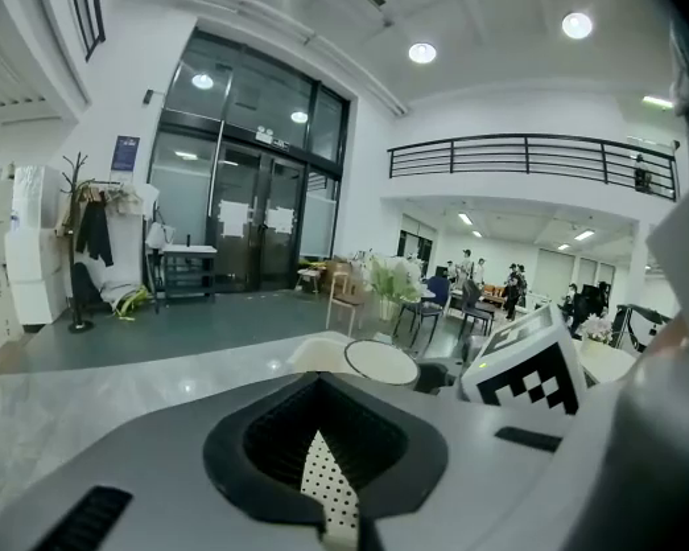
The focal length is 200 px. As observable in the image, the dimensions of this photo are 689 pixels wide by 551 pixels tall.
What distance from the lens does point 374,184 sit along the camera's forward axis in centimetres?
444.2

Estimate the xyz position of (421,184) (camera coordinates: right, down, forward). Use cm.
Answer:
(171.2, -196.3, 408.9)

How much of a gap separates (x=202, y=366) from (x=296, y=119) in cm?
431.8

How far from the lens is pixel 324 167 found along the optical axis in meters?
3.739

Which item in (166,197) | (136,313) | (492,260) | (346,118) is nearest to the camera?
(136,313)

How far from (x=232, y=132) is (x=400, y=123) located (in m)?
4.150

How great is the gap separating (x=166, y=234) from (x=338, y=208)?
10.620ft

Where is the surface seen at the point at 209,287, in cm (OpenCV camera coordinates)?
(-199.2, 17.8, 255.0)

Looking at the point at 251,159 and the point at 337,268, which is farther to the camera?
the point at 337,268

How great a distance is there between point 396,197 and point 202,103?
4.233m

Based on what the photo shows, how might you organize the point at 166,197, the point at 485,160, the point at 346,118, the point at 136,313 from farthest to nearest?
1. the point at 346,118
2. the point at 485,160
3. the point at 166,197
4. the point at 136,313

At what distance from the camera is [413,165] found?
4302 mm

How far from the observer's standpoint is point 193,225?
2.373m

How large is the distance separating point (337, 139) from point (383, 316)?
3813mm

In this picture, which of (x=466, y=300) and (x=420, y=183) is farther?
(x=420, y=183)

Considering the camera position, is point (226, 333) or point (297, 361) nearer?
point (297, 361)

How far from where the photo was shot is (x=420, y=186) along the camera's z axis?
13.502 ft

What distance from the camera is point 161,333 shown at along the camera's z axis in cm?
145.5

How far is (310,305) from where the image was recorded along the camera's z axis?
317.8cm

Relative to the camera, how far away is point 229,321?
2.078 meters

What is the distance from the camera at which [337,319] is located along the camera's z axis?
2750 mm

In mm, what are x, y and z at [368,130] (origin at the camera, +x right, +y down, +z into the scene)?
(643, -3309, 4031)

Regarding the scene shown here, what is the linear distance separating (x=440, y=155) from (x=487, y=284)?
388.5 cm
